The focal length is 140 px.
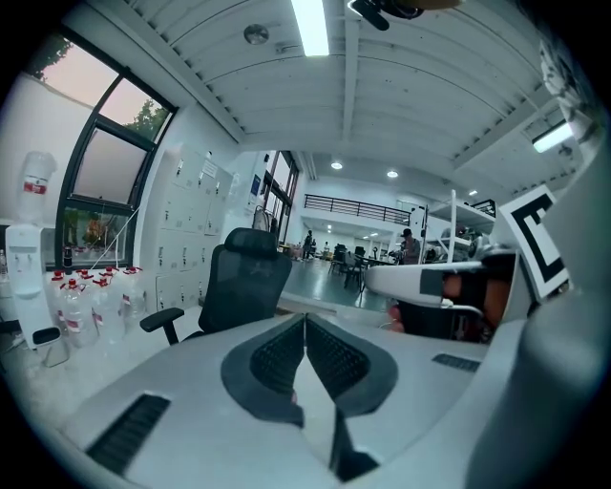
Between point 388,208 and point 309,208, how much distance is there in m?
3.123

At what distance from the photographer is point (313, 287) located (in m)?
2.613

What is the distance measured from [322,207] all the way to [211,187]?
14.723ft

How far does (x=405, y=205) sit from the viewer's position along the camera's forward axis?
5.110m

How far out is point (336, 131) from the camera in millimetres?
1874

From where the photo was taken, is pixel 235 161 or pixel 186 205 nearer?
pixel 186 205

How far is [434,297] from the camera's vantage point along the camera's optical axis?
0.074m

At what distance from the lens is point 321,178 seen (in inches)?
222.54

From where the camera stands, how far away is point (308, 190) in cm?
572.6

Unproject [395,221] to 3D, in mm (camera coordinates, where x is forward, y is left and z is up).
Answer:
(5139, -3582, 902)

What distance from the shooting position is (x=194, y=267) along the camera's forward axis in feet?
4.895

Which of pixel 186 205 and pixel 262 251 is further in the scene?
pixel 186 205

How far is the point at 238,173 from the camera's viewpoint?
2459 mm

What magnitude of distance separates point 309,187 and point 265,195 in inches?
86.39

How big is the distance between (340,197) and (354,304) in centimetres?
447.3

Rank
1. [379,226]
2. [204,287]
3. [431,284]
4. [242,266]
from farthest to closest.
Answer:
1. [379,226]
2. [204,287]
3. [242,266]
4. [431,284]

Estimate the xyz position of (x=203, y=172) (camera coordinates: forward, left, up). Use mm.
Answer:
(1353, 1156, 818)

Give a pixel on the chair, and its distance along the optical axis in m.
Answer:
(241, 282), 0.807 m
